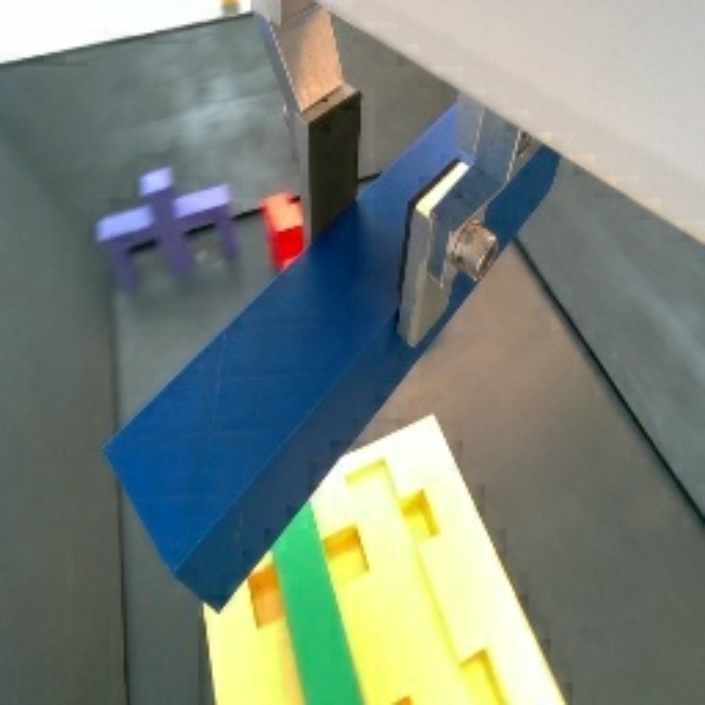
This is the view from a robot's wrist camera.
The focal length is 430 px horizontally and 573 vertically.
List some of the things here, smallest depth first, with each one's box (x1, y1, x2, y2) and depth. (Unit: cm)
1. green bar: [273, 504, 364, 705]; 29.4 cm
2. yellow slotted board: [207, 416, 565, 705]; 33.5 cm
3. red block: [259, 193, 303, 270]; 48.3 cm
4. purple plastic block: [96, 168, 240, 286]; 52.7 cm

